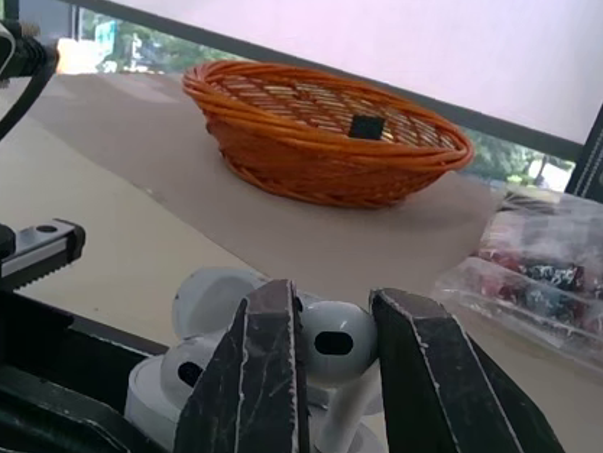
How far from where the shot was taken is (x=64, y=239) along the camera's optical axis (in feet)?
0.55

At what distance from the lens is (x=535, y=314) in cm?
34.6

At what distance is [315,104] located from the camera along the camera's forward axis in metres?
0.63

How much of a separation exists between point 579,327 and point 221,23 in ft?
2.67

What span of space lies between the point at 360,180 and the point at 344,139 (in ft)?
0.15

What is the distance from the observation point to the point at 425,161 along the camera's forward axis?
1.527 feet

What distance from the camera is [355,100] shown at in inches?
24.89

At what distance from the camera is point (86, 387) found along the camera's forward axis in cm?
13.1

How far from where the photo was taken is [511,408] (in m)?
0.07

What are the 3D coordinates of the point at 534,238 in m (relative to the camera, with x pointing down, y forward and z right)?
(0.009, 0.407, 0.168)

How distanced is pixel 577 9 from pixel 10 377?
2.642 ft

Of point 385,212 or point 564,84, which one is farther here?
point 564,84

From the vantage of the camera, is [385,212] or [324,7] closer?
[385,212]

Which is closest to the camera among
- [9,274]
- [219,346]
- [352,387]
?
[219,346]

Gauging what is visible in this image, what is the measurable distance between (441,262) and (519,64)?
465 mm

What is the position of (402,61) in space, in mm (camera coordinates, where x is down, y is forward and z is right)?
(-247, 858, 152)

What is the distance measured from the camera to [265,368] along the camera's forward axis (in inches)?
2.74

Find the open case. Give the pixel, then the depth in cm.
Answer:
[148,404], 10.3 cm
